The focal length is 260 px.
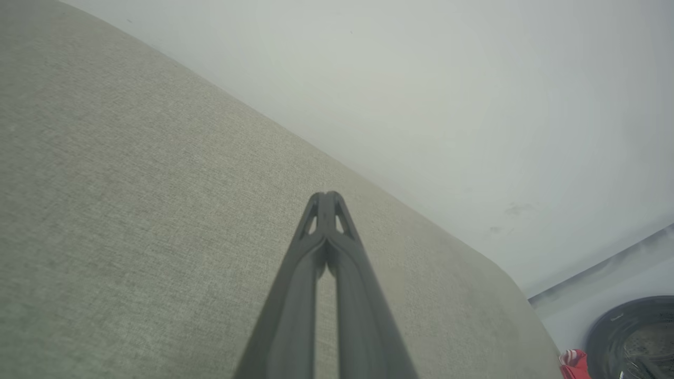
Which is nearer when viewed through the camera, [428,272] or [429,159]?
[428,272]

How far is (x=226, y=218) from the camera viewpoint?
21.7cm

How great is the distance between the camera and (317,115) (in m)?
0.619

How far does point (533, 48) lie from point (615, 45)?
0.190m

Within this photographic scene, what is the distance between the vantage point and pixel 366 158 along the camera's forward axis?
68.3cm

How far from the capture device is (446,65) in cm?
55.4

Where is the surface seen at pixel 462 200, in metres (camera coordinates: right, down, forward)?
(0.370, 0.062, 0.761)

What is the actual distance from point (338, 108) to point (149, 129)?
432 mm

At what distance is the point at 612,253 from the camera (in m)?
0.882

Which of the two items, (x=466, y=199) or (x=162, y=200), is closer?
(x=162, y=200)

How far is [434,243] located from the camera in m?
0.430

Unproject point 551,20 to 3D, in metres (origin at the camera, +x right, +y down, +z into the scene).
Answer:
(0.435, -0.322, 0.503)

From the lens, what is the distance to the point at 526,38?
52.1cm

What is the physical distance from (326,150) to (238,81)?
0.259 meters

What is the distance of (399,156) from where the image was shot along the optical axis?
680 millimetres

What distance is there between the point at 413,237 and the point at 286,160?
224mm

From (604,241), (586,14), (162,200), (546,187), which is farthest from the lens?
(604,241)
